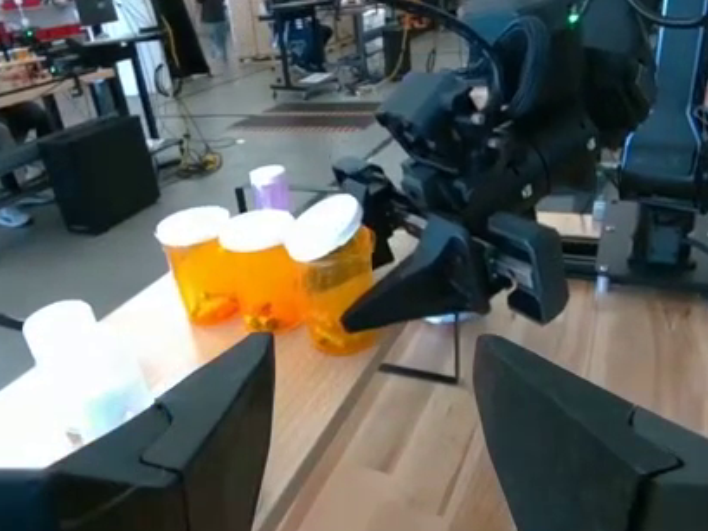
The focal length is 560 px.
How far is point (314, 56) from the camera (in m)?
5.931
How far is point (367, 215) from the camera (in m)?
0.340
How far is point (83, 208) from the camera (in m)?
3.334
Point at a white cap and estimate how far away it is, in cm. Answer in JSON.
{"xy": [328, 223], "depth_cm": 31.5}
